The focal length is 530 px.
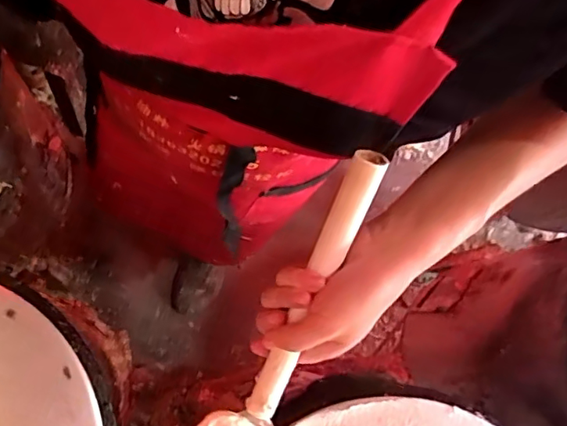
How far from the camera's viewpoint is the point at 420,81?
0.981ft

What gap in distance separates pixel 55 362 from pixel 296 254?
3.512 ft

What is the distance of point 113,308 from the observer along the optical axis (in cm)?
131.6

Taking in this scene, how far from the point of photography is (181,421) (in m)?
0.971

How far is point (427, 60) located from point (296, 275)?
0.151m

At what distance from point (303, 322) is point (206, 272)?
0.994m

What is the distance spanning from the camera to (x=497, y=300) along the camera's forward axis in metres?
0.848

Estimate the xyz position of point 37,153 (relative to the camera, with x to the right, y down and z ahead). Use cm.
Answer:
(-41.1, -10.1, 82.2)

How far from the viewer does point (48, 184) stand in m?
0.881

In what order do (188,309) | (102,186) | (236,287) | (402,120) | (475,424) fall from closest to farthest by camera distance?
(402,120)
(475,424)
(102,186)
(188,309)
(236,287)

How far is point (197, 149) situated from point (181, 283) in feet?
2.904

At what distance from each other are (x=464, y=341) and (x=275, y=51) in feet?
2.323

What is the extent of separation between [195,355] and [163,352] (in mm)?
84

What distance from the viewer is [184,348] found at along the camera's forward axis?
1.332 m

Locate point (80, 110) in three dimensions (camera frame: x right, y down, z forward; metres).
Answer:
(-0.523, -0.263, 1.284)

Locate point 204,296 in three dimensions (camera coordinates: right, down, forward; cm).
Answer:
(-20.9, 21.5, 133.2)

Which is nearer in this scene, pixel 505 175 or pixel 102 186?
pixel 505 175

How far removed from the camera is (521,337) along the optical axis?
2.462ft

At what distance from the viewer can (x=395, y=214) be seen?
368 millimetres

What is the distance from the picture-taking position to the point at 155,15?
0.279 m

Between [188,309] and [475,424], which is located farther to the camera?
[188,309]

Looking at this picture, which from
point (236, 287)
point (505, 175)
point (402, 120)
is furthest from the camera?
point (236, 287)

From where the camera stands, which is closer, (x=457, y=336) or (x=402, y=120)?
(x=402, y=120)
